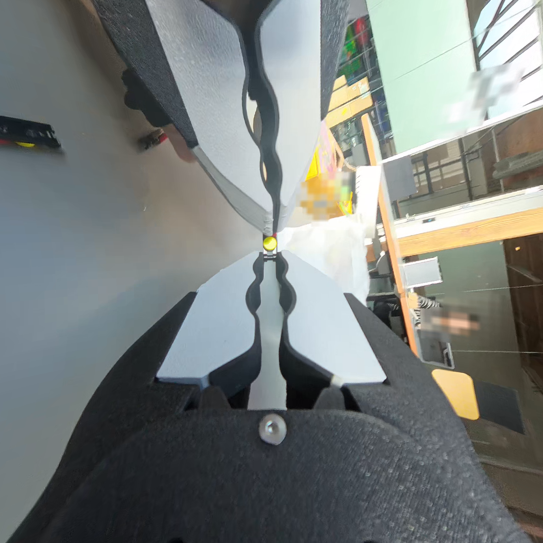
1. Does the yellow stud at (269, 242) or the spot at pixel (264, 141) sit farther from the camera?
the yellow stud at (269, 242)
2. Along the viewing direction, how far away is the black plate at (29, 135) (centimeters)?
9.3 cm
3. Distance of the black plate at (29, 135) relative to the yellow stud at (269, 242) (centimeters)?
11.3 cm
